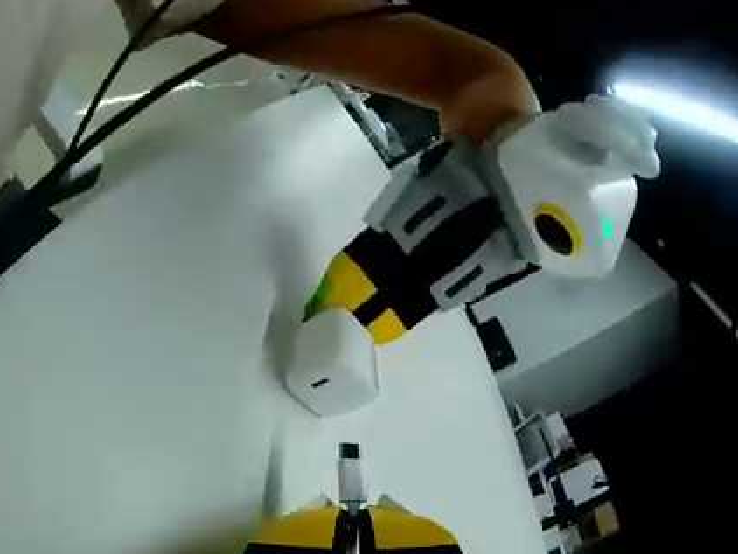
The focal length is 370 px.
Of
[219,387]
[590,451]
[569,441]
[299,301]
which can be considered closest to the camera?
[219,387]

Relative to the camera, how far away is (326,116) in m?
0.809

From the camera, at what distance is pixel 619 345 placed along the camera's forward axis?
251.6cm

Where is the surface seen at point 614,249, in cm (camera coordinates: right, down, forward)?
(10.7, -1.6, 13.5)

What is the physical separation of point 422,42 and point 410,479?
11.44 inches

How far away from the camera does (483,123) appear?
18.0cm

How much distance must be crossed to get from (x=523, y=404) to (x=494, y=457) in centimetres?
259.0

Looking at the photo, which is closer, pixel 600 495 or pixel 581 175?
pixel 581 175

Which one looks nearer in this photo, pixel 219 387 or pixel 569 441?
pixel 219 387

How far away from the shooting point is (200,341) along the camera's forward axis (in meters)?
0.127

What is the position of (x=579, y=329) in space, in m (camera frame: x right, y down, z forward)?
(1.654, 0.360, 2.541)

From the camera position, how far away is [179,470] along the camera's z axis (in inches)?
3.46

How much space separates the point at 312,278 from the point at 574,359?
2.914 m

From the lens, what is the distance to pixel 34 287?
7.1 cm

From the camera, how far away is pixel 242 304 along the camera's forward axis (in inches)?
6.50

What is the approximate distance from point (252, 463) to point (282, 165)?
0.278 metres

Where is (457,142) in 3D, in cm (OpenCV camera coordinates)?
(4.4, -6.8, 17.2)

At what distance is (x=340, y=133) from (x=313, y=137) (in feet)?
1.048

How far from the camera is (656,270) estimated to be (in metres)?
2.426

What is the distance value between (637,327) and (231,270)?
321.9 centimetres

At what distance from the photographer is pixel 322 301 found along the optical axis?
0.632ft

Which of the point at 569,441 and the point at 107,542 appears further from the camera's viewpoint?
the point at 569,441

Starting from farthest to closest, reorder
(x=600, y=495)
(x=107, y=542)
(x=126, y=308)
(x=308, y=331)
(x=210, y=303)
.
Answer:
(x=600, y=495)
(x=308, y=331)
(x=210, y=303)
(x=126, y=308)
(x=107, y=542)
